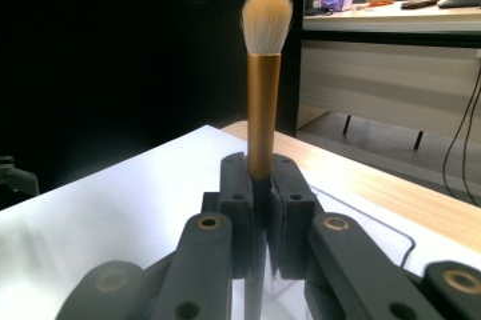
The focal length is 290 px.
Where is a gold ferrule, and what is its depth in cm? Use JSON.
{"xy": [263, 63], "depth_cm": 7.5}
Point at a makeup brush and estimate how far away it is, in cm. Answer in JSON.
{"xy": [267, 14], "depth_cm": 6.9}
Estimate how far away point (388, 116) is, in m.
1.423
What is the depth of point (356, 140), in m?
1.842
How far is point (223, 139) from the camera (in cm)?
57.2
